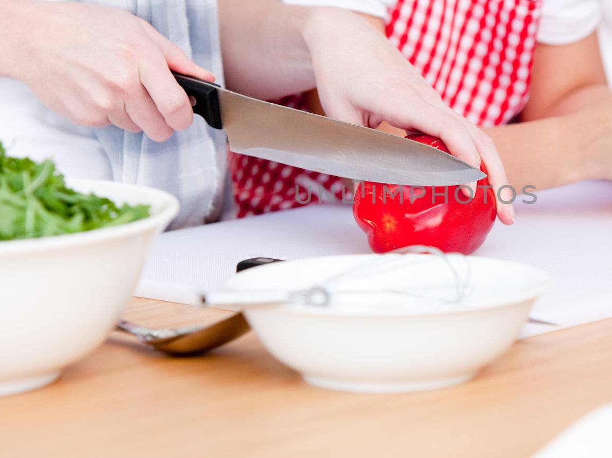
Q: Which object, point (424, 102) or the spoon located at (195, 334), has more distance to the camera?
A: point (424, 102)
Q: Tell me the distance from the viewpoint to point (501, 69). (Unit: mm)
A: ~1320 mm
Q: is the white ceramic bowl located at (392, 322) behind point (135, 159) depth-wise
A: no
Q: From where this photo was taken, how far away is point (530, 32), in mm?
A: ~1299 mm
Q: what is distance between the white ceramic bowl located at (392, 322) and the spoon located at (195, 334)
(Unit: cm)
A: ~12.1 cm
